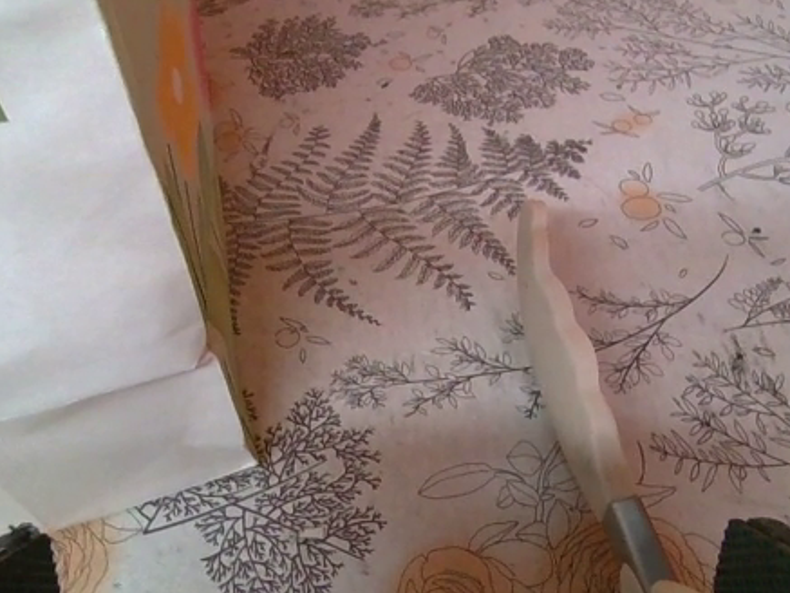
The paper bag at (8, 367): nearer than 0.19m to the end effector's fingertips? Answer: yes
